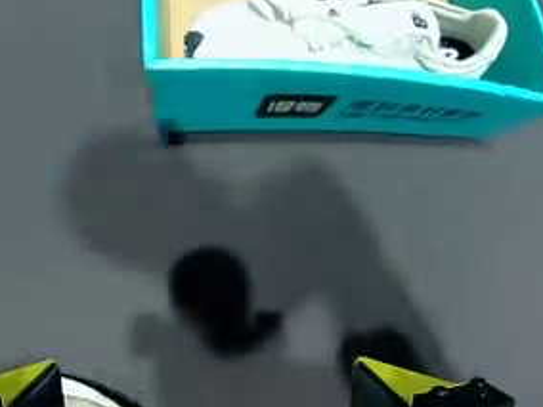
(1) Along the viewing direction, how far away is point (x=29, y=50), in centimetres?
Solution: 33.5 cm from the camera.
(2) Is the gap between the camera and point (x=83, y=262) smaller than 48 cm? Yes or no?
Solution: Yes.
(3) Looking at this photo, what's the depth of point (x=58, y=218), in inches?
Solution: Its depth is about 12.9 in.
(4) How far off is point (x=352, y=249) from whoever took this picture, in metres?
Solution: Somewhere near 0.382 m.
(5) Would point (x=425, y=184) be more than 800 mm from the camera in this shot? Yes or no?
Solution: No.
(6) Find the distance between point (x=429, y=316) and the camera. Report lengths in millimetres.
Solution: Roughly 395 mm from the viewpoint.
